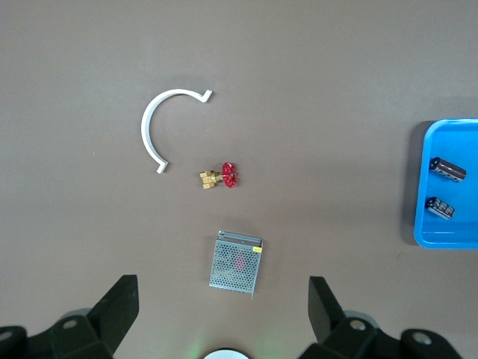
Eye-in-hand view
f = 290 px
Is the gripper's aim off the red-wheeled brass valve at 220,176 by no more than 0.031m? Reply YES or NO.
NO.
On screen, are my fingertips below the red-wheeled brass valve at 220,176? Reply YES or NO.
YES.
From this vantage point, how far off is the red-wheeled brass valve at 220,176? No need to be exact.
Approximately 0.60m.
